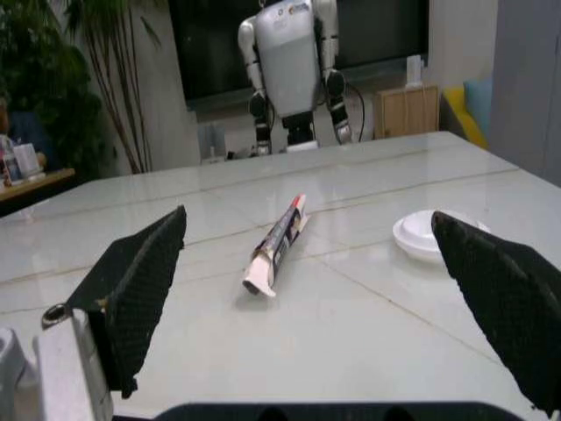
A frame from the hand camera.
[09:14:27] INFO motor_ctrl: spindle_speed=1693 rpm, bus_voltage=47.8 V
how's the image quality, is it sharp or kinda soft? it's a bit soft and low-res, but the main things are still easy to make out.
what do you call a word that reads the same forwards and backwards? it's called a palindrome, like "level".
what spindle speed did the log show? 1693 rpm
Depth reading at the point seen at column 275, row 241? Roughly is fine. 34 centimeters.
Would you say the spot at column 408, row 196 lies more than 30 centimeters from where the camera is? Yes.
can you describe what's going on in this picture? a gripper with two black textured fingers is reaching over a glossy white table with thin tan veins. a narrow printed packet lies in the middle, with a white round dish off to the right. behind the table there's a white and black humanoid robot in front of a dark screen, with leafy plants on the left.
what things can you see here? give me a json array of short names ["printed tube-shaped packet", "white round dish", "white table", "black gripper fingers", "humanoid robot", "dark screen", "green plant", "wooden cabinet", "yellow and blue cushions"]
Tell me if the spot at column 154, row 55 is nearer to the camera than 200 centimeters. No.
